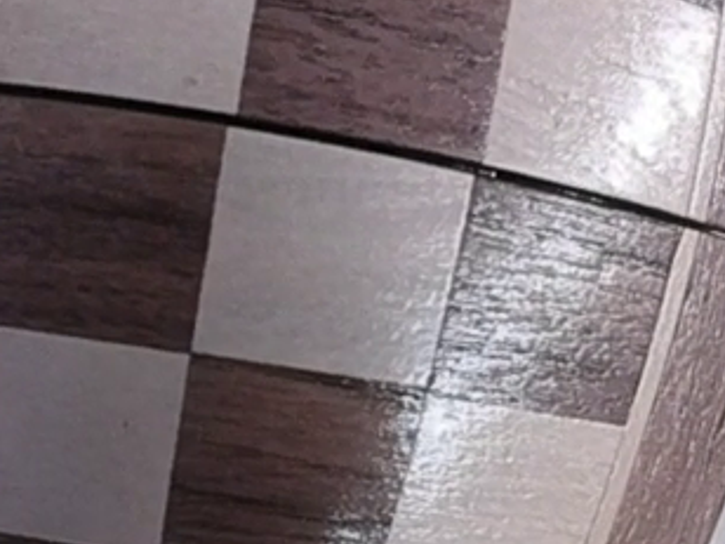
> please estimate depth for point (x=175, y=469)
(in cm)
10.3 cm
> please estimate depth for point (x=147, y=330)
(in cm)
9.9 cm
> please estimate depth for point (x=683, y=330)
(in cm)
11.2 cm
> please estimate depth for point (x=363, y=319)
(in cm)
10.4 cm
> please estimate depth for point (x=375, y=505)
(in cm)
10.9 cm
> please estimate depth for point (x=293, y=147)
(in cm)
9.8 cm
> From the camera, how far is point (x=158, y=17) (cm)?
9.3 cm
